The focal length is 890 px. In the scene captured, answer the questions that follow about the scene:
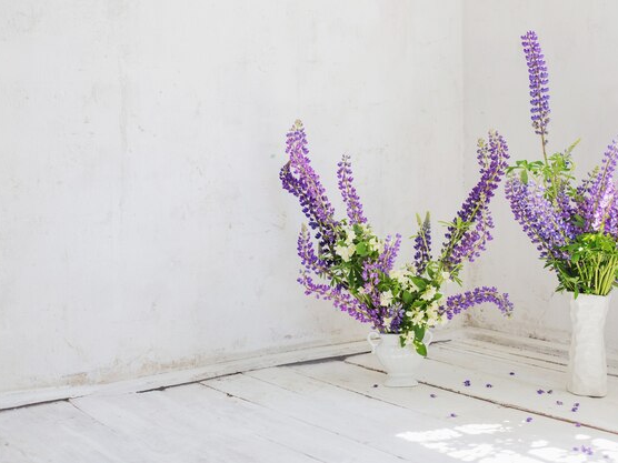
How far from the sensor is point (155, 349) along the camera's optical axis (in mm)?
2915

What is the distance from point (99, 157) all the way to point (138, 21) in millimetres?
445

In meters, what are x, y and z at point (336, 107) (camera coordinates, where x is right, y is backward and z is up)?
(0.10, -3.28, 0.46)

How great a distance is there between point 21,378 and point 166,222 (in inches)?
25.6

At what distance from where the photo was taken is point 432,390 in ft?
9.13

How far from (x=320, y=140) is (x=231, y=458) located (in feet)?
4.58

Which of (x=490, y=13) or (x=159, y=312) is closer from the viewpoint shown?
(x=159, y=312)

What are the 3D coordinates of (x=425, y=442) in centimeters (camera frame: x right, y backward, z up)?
(30, -227, -54)

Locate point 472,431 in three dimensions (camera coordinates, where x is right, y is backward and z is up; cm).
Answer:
(43, -236, -53)

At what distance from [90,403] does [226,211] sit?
775 mm

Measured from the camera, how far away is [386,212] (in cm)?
344

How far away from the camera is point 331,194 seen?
328cm

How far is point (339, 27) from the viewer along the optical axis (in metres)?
3.28

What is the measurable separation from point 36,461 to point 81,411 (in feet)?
1.38

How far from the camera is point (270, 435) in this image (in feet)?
7.72

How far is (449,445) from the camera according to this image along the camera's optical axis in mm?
2241

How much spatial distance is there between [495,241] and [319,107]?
91cm

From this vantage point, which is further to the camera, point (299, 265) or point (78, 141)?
point (299, 265)

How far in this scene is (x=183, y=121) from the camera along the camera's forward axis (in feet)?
9.56

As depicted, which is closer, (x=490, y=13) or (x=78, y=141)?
(x=78, y=141)

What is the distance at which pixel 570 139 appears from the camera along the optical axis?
3227mm
